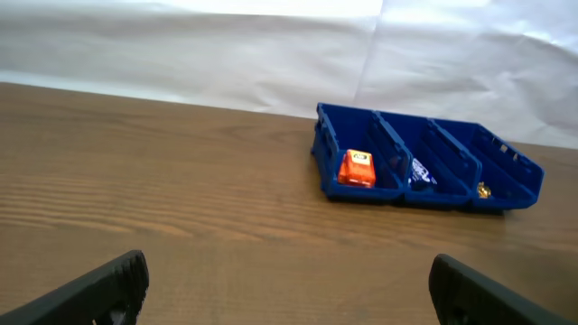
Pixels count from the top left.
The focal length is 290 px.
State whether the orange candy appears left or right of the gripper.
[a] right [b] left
a
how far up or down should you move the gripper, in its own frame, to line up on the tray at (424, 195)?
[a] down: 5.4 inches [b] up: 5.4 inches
a
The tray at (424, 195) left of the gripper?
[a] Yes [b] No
b
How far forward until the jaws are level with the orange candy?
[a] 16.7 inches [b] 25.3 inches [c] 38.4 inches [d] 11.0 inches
d
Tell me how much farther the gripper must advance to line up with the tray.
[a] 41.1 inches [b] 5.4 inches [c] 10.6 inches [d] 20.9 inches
c
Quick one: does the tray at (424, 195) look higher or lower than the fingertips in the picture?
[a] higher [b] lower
a
